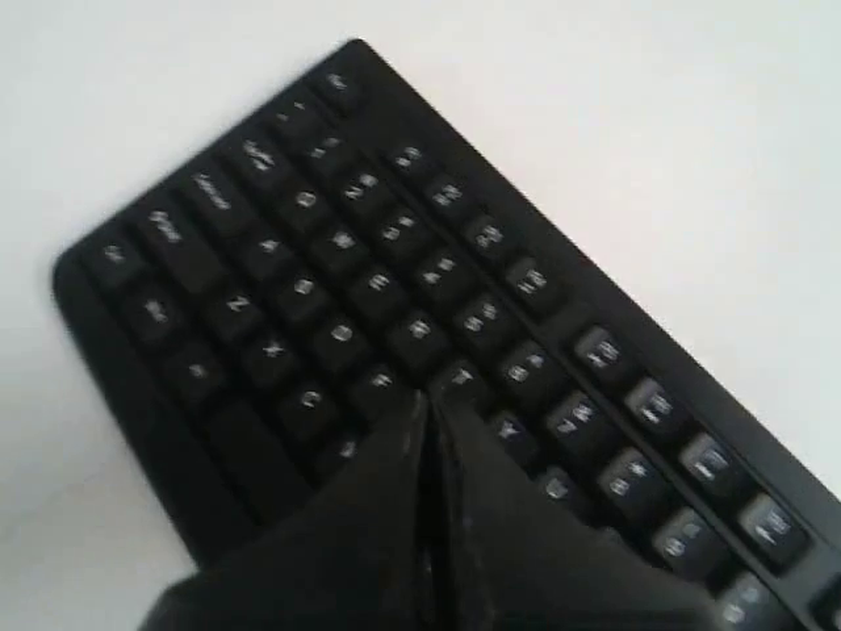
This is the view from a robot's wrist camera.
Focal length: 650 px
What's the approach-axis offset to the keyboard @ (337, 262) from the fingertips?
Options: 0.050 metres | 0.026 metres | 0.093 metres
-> 0.093 metres
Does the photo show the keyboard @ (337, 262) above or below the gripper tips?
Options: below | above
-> above
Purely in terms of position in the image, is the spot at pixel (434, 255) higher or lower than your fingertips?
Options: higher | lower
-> higher
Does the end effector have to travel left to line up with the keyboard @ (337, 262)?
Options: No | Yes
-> Yes
